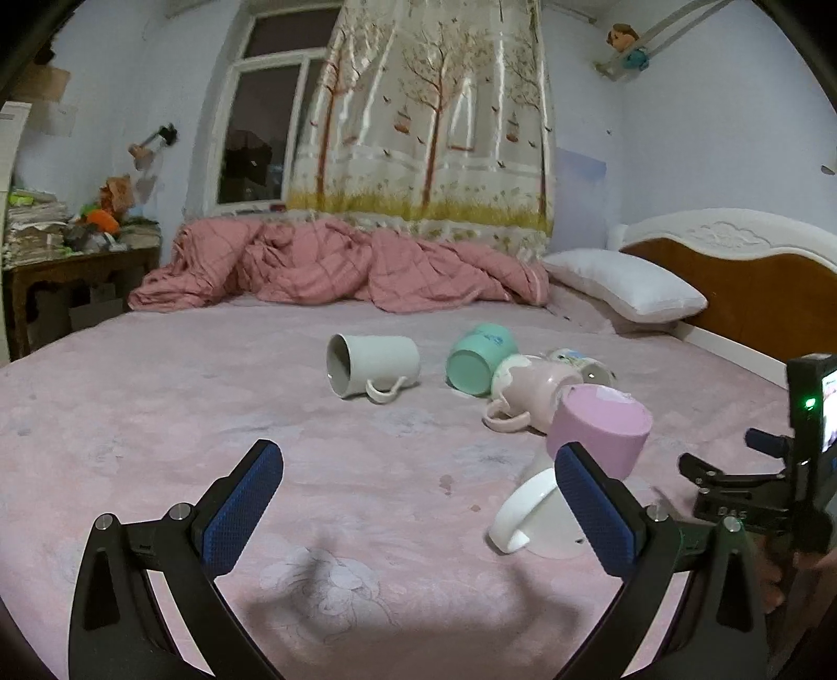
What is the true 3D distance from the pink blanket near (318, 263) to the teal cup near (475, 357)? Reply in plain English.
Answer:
Taking depth into account, the pink blanket near (318, 263) and the teal cup near (475, 357) are 29.6 inches apart.
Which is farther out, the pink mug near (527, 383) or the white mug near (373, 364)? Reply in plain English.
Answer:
Seen from the camera, of the pink mug near (527, 383) and the white mug near (373, 364) the further one is the white mug.
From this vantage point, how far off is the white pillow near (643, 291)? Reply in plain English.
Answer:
The camera is separated from the white pillow near (643, 291) by 30.8 inches.
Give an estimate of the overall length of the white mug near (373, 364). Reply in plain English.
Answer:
At its longest, the white mug near (373, 364) measures roughly 5.1 inches.
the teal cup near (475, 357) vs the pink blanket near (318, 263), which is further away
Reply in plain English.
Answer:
Given the teal cup near (475, 357) and the pink blanket near (318, 263), the farther one from the lens is the pink blanket.
